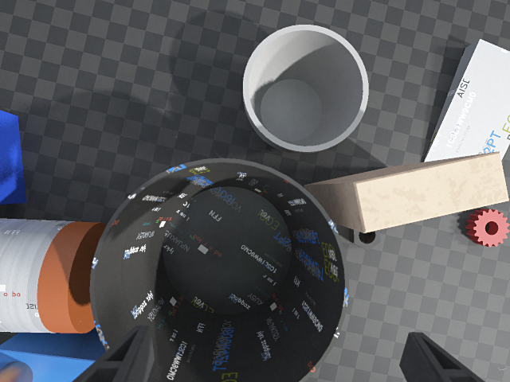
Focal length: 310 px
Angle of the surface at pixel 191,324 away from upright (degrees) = 9
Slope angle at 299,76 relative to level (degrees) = 64
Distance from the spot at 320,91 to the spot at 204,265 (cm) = 15
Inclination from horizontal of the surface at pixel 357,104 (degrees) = 87
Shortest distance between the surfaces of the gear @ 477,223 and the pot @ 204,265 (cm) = 13
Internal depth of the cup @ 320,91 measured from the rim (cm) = 5
